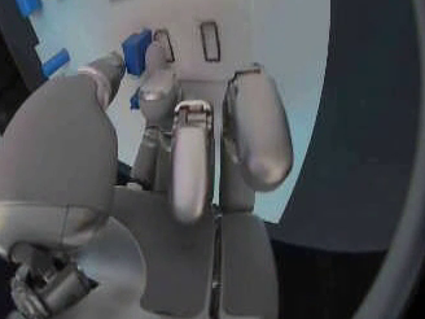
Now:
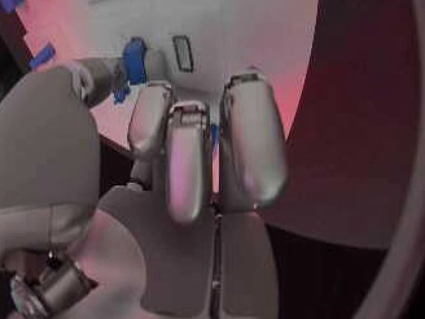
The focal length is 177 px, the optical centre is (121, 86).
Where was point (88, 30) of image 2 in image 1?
[107, 31]
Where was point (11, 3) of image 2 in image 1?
[28, 7]
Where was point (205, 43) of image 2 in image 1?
[230, 30]
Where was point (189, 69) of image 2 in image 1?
[216, 59]
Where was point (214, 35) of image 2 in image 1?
[238, 21]
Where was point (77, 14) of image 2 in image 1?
[96, 15]
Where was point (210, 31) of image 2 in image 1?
[235, 17]
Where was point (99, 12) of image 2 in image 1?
[121, 9]
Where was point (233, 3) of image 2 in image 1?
out of view
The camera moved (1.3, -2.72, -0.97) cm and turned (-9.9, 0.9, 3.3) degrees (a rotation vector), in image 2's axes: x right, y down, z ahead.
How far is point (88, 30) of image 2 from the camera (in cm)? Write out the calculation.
In image 1: (107, 31)
Lens distortion: too large to triangulate
Estimated depth ≈ 17.3 cm
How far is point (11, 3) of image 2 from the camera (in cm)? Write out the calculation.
In image 1: (28, 7)
Lens distortion: too large to triangulate
Estimated depth ≈ 20.6 cm
